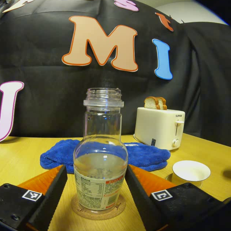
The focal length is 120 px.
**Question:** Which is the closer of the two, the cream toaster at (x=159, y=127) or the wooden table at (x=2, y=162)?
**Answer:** the wooden table

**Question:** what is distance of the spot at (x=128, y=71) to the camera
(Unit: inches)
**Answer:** ~19.6 in

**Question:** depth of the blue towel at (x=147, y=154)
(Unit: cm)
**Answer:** ~30.2 cm

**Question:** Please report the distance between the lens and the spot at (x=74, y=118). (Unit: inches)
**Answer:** ~18.0 in

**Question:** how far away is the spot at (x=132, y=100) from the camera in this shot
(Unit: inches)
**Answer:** ~21.5 in

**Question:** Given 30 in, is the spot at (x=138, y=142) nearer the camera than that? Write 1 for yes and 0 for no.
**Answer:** 1

